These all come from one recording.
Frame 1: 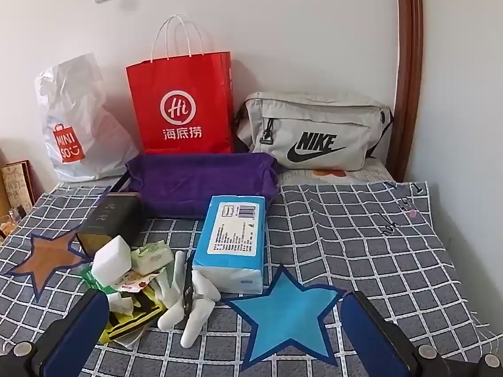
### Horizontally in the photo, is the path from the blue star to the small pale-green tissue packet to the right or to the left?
left

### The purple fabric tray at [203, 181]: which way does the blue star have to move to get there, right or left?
left

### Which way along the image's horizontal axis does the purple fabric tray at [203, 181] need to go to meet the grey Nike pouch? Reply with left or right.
right

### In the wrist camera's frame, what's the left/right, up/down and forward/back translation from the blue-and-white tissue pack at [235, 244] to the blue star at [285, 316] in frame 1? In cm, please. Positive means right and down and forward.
6.5, 9.1, -4.0

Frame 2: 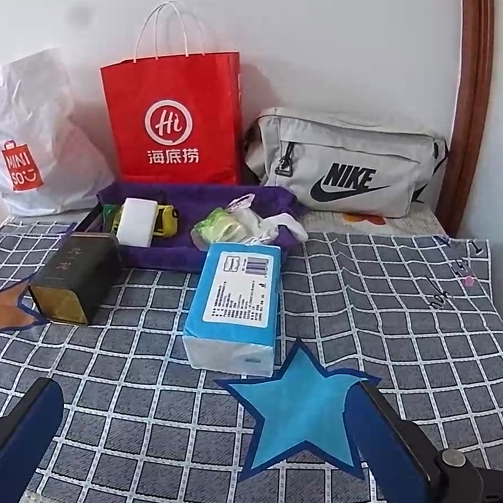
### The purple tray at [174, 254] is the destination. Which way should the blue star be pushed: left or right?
left

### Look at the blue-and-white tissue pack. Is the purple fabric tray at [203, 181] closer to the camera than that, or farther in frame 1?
farther

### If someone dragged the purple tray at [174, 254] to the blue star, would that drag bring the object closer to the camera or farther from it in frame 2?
closer

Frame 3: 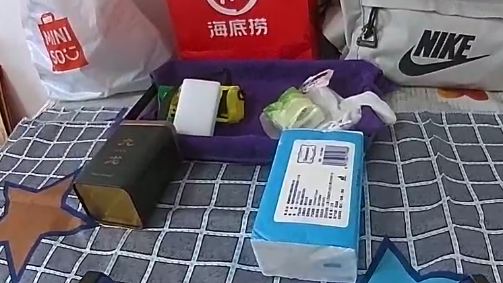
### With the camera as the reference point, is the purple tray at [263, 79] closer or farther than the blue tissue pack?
farther

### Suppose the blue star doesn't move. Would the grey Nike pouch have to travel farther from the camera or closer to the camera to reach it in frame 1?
closer

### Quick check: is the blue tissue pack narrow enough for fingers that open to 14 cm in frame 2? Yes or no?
yes

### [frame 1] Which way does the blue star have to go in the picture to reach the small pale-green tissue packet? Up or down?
up

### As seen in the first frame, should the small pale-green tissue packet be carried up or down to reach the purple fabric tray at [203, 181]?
up

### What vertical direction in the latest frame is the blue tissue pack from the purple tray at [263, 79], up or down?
down

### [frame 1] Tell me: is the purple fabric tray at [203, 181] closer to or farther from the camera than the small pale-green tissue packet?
farther

